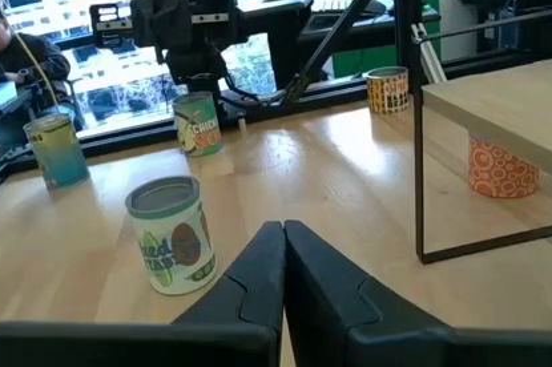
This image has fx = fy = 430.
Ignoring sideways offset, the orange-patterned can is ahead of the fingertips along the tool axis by 285 mm.
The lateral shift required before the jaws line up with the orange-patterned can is 236 mm to the right.
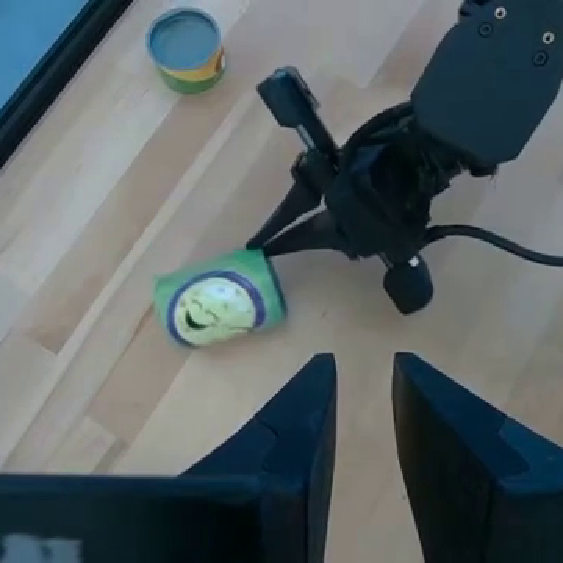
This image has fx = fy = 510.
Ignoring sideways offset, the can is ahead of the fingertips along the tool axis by 237 mm.
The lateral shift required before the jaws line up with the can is 78 mm to the left.
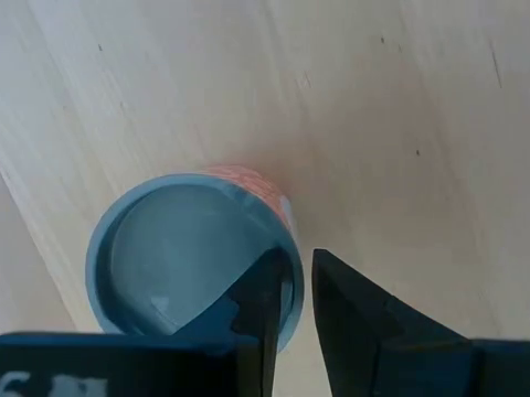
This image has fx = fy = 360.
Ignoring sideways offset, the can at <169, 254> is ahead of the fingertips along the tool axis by 11 mm.
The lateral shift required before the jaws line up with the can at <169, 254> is 41 mm to the left.
